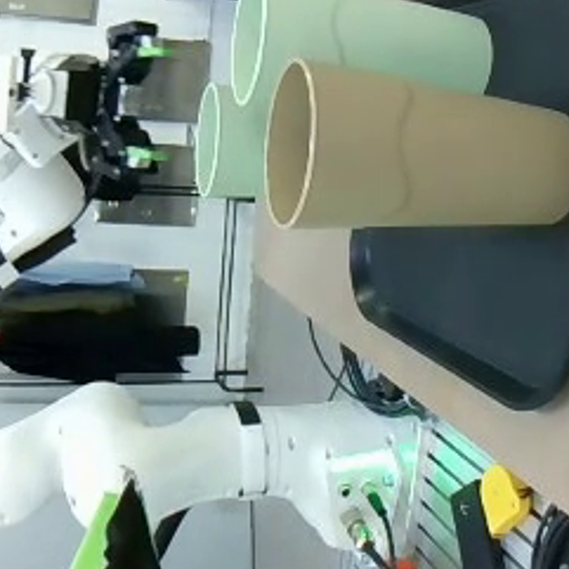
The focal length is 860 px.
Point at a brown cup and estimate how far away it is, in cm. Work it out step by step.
Pixel: (421, 175)
Endpoints: (421, 86), (421, 225)
Apparent span = 225 − 86 = 139 px
Actual span ≈ 7.1 cm
Depth = focal length × actual span / apparent span = 860 × 7.1 / 139 = 43.9 cm
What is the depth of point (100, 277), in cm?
414.3
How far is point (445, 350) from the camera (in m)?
0.589
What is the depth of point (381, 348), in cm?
71.1
